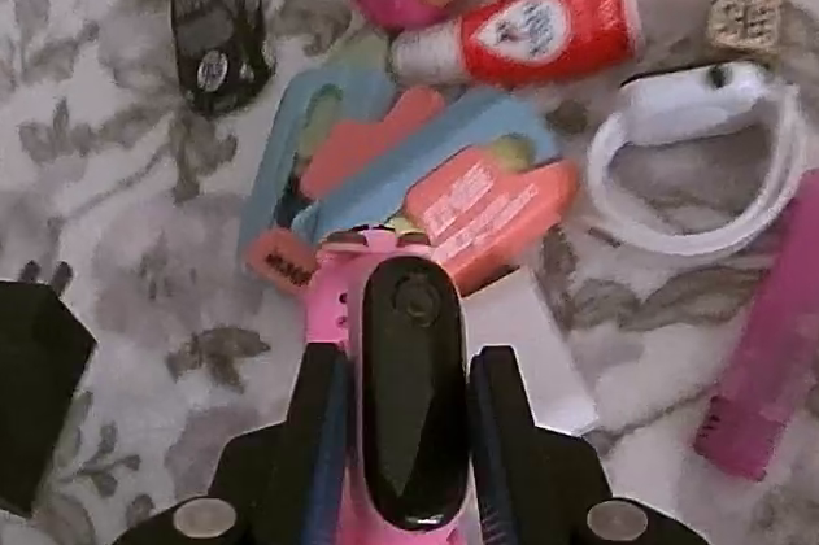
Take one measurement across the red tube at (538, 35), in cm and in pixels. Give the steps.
Actual span ≈ 7.6 cm
Endpoints: (390, 58), (639, 20)
Apparent span = √((639 - 390)² + (58 - 20)²) = 252 px
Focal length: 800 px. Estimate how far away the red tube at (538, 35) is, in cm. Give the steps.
Depth = focal length · actual span / apparent span = 800 · 7.6 / 252 = 24.1 cm
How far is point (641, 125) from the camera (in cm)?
20.2
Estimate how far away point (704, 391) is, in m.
0.184
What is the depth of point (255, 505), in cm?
8.3
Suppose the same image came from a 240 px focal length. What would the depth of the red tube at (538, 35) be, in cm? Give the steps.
Depth = focal length · actual span / apparent span = 240 · 7.6 / 252 = 7.2 cm
